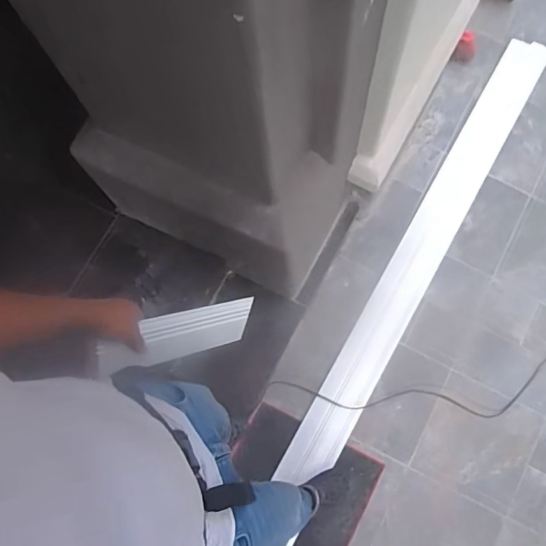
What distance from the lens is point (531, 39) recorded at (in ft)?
6.710

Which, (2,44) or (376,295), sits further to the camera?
(2,44)

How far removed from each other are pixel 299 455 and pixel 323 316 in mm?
538

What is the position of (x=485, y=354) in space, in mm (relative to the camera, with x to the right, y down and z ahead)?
(813, 312, 1687)

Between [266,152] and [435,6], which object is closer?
[266,152]

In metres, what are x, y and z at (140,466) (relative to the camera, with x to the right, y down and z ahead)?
(-0.127, 0.188, 0.460)

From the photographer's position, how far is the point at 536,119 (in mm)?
1928

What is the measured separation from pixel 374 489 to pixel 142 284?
1070mm

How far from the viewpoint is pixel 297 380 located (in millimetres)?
1747

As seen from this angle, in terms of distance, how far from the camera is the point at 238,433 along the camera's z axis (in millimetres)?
1499

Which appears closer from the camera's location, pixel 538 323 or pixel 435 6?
pixel 435 6

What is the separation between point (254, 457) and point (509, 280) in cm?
118.3

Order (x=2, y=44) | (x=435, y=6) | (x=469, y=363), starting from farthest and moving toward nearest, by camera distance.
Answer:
(x=2, y=44), (x=469, y=363), (x=435, y=6)

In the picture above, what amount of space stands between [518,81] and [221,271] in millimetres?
1516

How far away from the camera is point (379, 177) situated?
4.826 ft

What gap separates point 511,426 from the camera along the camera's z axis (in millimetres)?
1585

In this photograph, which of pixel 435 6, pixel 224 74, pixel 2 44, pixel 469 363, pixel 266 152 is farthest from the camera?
pixel 2 44

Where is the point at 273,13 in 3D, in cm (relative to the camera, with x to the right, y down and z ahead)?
(0.8, -44.8, 88.7)

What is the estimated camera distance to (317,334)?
182.2cm

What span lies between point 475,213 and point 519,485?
3.426 feet

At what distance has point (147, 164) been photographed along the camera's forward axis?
121.6 centimetres

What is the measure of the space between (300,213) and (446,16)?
2.691ft

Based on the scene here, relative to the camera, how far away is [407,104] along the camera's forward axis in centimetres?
150.9
